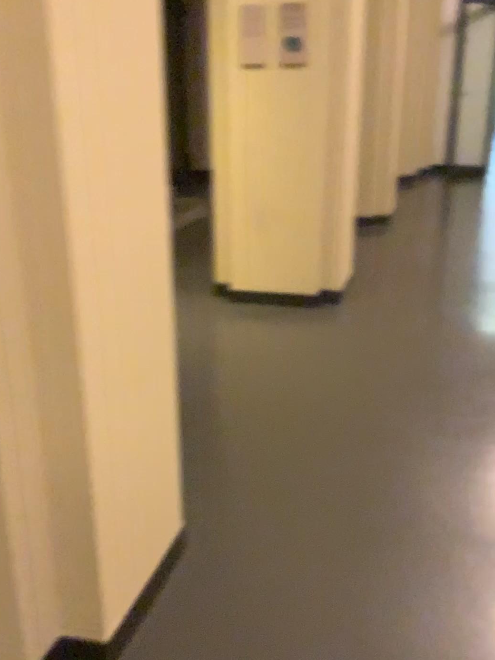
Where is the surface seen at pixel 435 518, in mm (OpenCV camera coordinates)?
(623, 626, 2526)

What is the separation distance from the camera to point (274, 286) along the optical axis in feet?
15.6

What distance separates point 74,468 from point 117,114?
82 cm

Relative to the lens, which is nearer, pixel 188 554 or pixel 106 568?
pixel 106 568

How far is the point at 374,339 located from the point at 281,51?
170 cm

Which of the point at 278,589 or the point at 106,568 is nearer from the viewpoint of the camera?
the point at 106,568

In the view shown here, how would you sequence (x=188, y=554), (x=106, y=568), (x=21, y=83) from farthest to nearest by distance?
(x=188, y=554) > (x=106, y=568) > (x=21, y=83)

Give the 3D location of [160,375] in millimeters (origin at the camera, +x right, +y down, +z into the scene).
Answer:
(-235, 124, 2080)

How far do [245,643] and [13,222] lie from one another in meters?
1.20

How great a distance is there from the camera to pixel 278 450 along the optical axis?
300 centimetres

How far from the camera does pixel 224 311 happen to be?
15.4 ft

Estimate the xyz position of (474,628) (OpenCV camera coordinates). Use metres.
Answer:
(0.61, 0.80, 2.02)

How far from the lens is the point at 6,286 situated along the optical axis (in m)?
1.53

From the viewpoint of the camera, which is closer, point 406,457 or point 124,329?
point 124,329

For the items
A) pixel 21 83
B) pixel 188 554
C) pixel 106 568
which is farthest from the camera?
pixel 188 554

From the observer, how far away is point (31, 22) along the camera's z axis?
147cm

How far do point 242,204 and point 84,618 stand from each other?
10.4 ft

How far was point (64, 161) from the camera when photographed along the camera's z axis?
61.0 inches

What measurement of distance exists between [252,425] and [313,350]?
958 millimetres

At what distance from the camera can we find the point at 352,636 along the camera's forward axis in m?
1.99

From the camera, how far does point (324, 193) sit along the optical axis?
15.1 ft

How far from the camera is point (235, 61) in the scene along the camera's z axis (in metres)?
4.40

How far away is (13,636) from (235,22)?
358cm
